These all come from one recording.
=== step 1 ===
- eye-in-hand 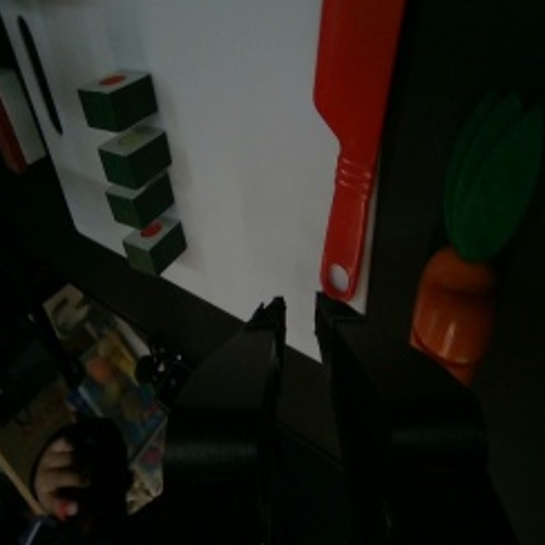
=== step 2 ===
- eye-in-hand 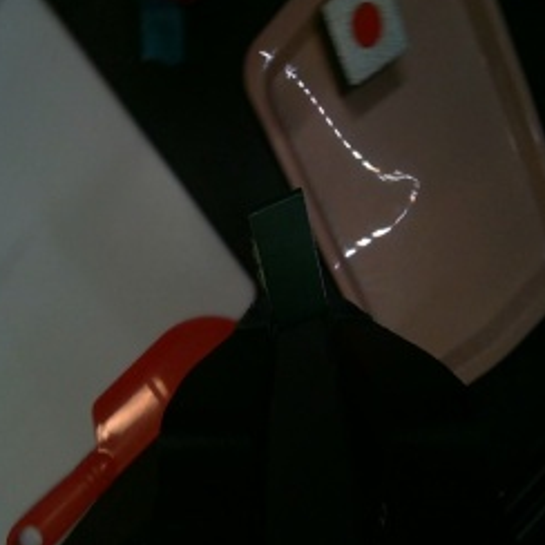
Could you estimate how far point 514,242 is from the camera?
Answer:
about 9.4 inches
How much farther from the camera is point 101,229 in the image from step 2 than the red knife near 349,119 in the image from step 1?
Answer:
1.9 inches
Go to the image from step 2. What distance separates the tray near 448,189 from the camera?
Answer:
about 9.2 inches
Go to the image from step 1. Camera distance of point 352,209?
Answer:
about 8.1 inches
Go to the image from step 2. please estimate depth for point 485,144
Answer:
about 9.1 inches
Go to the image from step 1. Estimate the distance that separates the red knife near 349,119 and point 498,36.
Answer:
about 2.7 inches
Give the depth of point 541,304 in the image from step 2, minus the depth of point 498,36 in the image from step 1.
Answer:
3.6 inches
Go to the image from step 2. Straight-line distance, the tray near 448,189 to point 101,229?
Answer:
about 9.2 inches
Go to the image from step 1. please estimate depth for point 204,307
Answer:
about 13.9 inches
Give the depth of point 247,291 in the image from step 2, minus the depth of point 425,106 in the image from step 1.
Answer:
2.6 inches
